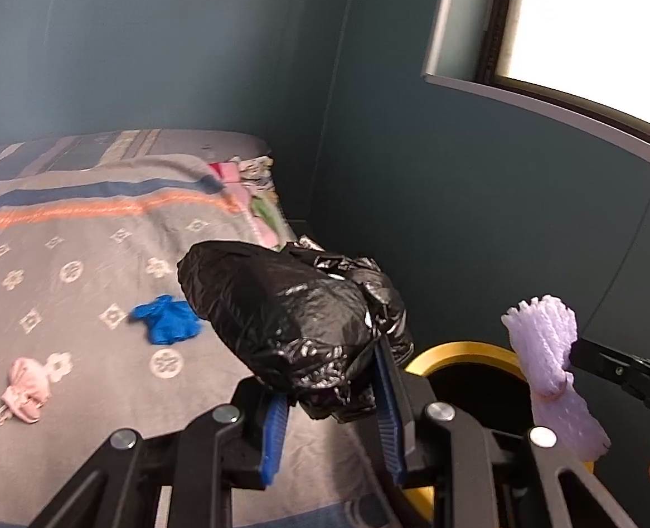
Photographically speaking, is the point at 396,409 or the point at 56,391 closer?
the point at 396,409

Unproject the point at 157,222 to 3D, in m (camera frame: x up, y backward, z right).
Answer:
(0.082, -0.625, -0.335)

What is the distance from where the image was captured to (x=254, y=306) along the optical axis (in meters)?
0.087

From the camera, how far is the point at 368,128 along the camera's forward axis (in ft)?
3.821

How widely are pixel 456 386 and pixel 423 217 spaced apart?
1.746 ft

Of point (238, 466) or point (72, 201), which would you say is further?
point (72, 201)

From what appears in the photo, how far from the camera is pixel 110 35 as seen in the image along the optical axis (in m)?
1.085

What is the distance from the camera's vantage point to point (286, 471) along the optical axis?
302 millimetres

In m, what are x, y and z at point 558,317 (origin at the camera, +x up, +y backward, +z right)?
(-0.033, -0.172, 0.142)

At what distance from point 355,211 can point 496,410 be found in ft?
3.195

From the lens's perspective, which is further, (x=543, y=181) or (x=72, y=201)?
(x=72, y=201)

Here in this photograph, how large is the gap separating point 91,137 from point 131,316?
130.5 cm

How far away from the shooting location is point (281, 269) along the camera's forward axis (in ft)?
0.326

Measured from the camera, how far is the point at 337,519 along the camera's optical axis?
262 mm

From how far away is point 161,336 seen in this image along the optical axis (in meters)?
0.413

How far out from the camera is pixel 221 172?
0.858m

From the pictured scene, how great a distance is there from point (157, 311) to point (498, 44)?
103.4 cm

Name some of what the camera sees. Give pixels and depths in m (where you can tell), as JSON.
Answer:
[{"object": "small pink scrap", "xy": [24, 390]}, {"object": "teal wall", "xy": [163, 24], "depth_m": 1.144}, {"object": "blue glove", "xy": [164, 320], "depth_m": 0.417}, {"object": "bed", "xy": [51, 242], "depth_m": 0.511}, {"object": "crumpled black plastic bag", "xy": [286, 320], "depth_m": 0.084}]
